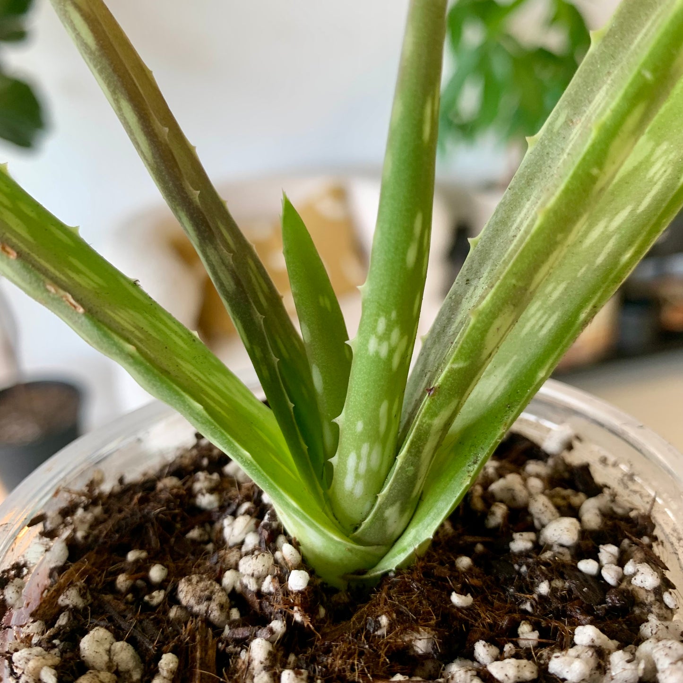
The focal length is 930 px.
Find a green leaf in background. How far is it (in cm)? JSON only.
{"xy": [317, 322], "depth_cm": 13.5}
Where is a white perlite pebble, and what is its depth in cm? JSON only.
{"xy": [204, 599], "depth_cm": 13.5}
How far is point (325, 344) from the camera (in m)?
0.135
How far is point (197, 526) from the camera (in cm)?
15.2
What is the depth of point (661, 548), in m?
0.140
